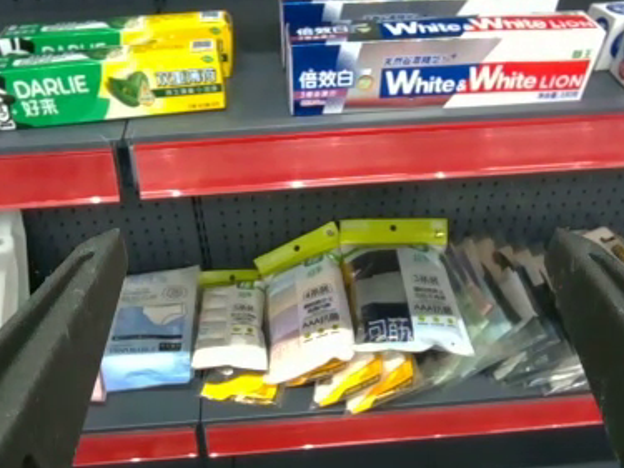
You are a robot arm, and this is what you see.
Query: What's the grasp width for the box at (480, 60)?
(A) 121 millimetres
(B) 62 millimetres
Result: B
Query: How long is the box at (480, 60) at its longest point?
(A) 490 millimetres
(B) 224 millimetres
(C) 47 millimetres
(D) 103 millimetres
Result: B
